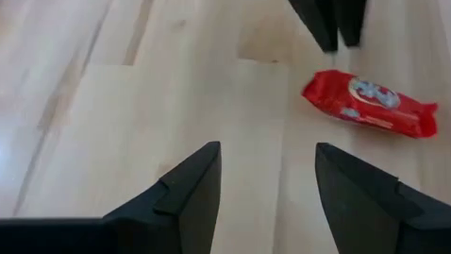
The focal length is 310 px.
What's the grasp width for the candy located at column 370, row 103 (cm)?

2.8

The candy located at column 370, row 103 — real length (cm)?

8.9

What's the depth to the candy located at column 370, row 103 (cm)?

20.2

